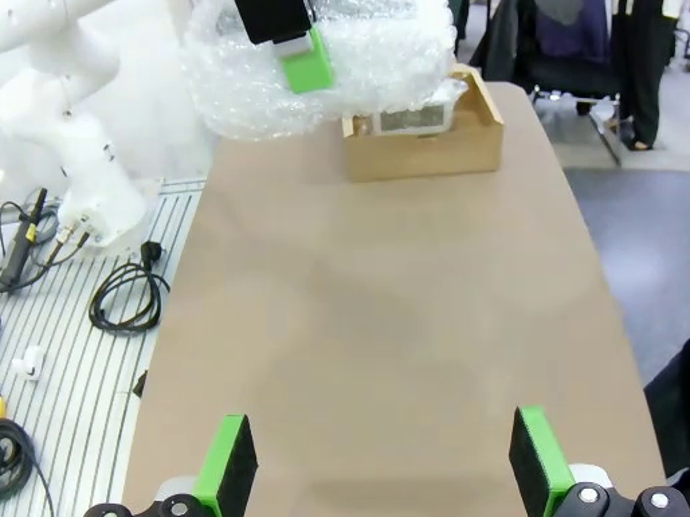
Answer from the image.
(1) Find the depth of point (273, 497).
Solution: 45.5 centimeters
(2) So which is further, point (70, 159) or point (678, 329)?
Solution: point (678, 329)
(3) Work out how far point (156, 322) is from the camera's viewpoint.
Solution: 79.0 centimeters
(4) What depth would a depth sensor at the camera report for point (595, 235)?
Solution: 182.6 centimeters
